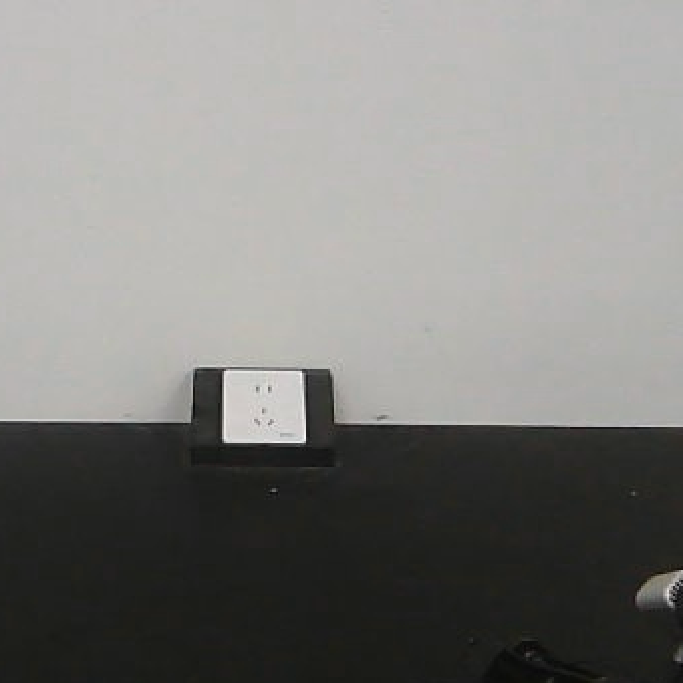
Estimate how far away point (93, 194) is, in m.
0.976
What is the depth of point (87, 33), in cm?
91.1
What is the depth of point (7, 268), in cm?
100.5
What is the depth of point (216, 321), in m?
1.040
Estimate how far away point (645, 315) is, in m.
1.032
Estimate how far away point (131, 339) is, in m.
1.043
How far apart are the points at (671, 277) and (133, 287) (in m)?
0.559
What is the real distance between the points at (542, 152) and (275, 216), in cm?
26.9
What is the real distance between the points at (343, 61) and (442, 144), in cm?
12.5
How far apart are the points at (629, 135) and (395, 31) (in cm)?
25.4
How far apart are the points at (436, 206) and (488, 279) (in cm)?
9.7
